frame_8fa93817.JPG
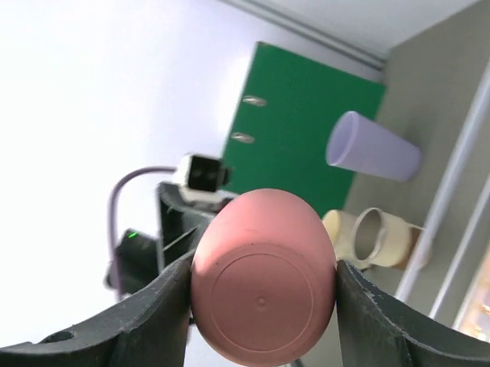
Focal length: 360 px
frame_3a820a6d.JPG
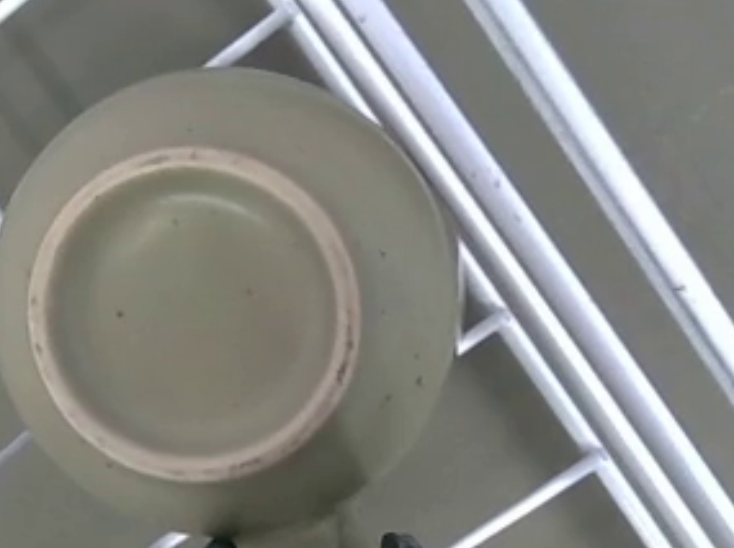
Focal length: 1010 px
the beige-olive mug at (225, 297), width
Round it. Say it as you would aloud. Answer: Six centimetres.
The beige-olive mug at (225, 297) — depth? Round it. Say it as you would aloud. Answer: Twelve centimetres.
